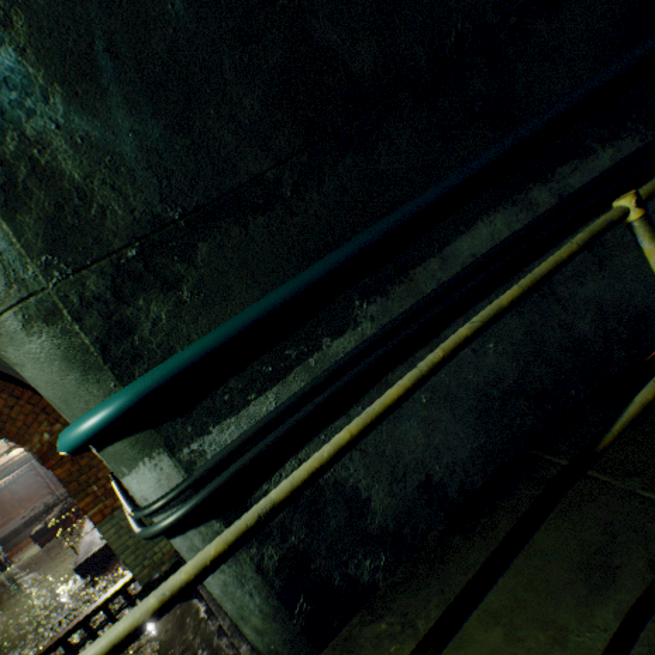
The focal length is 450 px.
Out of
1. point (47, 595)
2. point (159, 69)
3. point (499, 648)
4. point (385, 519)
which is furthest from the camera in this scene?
point (47, 595)

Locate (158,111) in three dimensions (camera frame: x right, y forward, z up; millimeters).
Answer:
(-807, 2183, 1013)

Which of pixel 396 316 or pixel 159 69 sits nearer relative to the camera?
pixel 159 69

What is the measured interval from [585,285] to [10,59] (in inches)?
128

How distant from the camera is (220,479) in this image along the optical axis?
2120 mm

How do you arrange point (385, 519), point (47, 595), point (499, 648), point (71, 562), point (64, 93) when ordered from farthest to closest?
point (47, 595) > point (71, 562) > point (385, 519) > point (64, 93) > point (499, 648)

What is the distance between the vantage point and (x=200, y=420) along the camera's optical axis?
221 centimetres

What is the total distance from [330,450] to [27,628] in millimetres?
39858

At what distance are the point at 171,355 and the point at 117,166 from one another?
909 mm

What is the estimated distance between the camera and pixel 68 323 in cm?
200

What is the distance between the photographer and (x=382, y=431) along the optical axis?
2.62m

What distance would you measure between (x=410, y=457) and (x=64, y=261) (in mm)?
2097

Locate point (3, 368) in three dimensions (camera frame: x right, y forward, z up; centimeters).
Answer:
(-291, 390, -37)

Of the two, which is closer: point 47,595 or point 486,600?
point 486,600

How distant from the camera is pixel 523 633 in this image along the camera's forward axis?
5.62ft

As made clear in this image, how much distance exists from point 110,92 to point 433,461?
8.32 ft

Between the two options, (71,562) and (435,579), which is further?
(71,562)

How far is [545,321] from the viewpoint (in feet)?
9.81

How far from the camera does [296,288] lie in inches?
94.7

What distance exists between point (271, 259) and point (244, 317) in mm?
401

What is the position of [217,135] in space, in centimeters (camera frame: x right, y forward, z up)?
(-57, 235, 97)

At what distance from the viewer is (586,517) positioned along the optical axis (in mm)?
2068

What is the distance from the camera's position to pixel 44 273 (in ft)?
6.45
